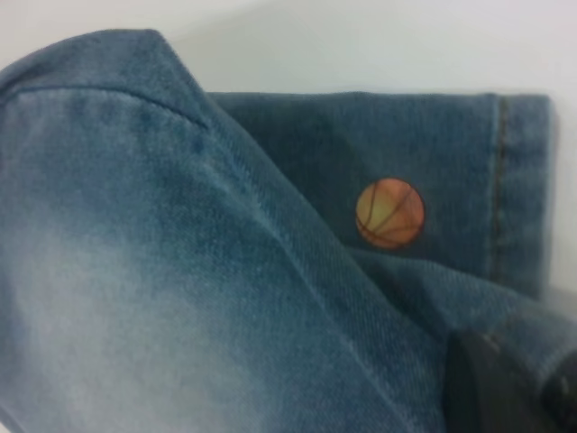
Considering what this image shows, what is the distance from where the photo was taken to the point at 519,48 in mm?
235

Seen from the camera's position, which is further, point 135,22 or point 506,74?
point 135,22

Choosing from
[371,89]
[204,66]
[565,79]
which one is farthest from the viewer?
[204,66]

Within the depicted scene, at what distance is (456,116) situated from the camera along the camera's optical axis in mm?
237

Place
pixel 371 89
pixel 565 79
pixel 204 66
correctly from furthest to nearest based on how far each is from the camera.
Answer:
pixel 204 66 > pixel 371 89 > pixel 565 79

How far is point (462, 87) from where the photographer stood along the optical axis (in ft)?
0.806

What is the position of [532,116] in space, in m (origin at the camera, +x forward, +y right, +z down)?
(0.223, 0.100, -0.042)

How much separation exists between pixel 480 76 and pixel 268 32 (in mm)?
129

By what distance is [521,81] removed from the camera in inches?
9.10

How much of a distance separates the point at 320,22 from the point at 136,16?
0.518 ft

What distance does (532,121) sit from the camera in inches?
8.77

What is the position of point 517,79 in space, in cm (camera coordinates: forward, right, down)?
(23.2, 9.8, -6.0)

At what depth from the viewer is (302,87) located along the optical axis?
295mm

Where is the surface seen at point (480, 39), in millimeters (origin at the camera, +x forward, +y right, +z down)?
(245, 87, -81)

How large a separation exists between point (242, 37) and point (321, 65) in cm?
6.3

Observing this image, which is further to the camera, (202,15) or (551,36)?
(202,15)

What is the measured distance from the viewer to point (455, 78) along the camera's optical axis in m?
0.248

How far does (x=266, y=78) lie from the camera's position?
0.310 m

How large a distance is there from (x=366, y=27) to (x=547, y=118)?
10.4 centimetres

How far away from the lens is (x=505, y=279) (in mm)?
216

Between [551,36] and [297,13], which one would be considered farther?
[297,13]
